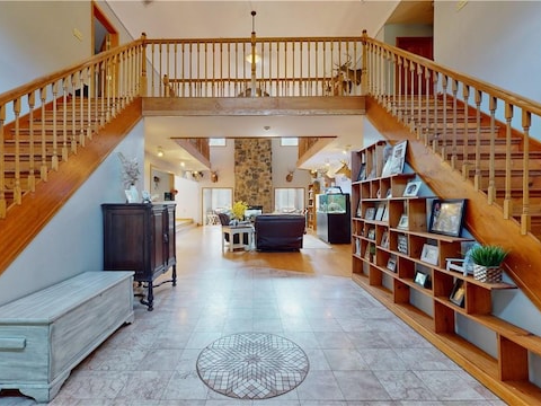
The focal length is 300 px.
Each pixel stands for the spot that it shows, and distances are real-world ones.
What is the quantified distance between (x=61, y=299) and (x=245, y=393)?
4.40 feet

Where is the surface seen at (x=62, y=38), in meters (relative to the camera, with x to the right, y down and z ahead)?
(-2.96, -2.33, 4.12)

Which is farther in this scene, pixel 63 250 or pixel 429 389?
pixel 63 250

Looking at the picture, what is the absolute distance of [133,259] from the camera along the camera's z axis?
10.3 ft

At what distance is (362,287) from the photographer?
155 inches

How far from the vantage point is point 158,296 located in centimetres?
352

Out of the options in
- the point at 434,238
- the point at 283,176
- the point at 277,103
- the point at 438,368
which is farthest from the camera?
the point at 283,176

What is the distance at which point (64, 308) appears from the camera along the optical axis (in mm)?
1773

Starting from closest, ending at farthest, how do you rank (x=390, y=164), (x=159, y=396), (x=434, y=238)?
(x=159, y=396), (x=434, y=238), (x=390, y=164)

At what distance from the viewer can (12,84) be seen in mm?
3210

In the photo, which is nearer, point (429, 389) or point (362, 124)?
point (429, 389)

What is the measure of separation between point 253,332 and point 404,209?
1935 millimetres

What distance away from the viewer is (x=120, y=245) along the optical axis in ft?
10.2

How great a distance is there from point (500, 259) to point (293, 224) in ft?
15.7

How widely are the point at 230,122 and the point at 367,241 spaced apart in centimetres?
281

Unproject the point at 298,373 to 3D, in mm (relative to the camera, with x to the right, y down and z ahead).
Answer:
(173, 1113, 1994)

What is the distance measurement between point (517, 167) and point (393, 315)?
1.74 metres

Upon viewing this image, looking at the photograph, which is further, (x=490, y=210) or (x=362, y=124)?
(x=362, y=124)

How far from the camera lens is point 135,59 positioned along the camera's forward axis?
4.44m

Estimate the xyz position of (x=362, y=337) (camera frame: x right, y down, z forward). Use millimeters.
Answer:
(749, 1114, 2565)

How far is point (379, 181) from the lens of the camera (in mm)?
3540

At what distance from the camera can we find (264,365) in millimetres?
2064

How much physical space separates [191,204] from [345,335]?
490 inches
